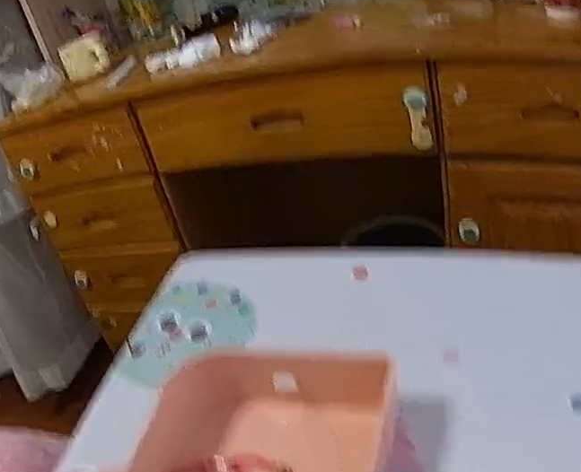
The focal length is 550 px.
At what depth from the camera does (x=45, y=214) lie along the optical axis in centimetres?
110.3

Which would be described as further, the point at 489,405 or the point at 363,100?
the point at 363,100

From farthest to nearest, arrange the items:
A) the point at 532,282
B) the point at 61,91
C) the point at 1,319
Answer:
the point at 1,319
the point at 61,91
the point at 532,282

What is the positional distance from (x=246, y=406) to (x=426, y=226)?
985 mm

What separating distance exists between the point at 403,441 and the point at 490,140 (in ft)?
1.976

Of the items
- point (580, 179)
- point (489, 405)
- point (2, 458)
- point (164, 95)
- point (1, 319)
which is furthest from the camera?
point (1, 319)

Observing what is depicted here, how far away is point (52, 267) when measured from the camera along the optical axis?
125.1 centimetres

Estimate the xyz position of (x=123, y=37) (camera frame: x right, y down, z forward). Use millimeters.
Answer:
(-401, -528, 1301)

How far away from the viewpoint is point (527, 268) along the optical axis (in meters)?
0.403

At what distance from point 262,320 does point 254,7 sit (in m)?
1.088

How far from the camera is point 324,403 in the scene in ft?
1.044

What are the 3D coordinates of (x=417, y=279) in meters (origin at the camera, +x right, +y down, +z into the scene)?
(0.097, 0.031, 0.416)

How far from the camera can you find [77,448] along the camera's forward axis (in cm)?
33.8

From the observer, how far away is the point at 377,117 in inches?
32.14

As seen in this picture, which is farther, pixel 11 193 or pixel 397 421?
pixel 11 193

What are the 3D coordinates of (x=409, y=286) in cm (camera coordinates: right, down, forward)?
(9.0, 3.6, 41.1)

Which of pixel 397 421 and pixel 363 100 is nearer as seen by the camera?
pixel 397 421

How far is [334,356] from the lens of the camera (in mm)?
297

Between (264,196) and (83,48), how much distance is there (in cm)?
55.5

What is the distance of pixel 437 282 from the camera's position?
0.408m

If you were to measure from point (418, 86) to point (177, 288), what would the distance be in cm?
49.2

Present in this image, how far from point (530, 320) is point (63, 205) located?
3.169ft

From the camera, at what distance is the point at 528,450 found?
0.272 meters
